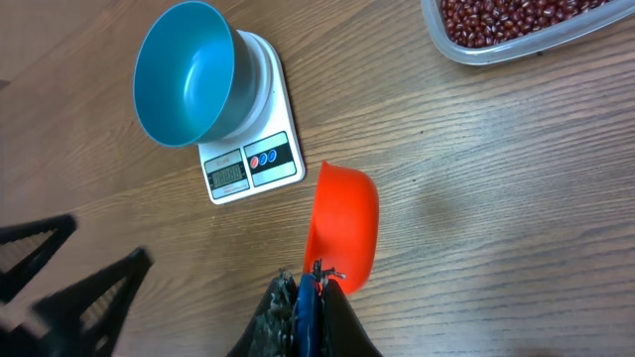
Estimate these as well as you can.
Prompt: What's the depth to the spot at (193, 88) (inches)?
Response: Estimated at 17.4 in.

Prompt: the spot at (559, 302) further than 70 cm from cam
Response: Nope

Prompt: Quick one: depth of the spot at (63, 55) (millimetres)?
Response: 697 mm or so.

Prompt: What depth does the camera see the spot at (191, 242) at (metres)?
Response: It's 0.487 m away.

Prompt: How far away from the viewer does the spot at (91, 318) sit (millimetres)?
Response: That's 199 mm.

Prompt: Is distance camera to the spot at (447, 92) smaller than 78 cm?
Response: Yep

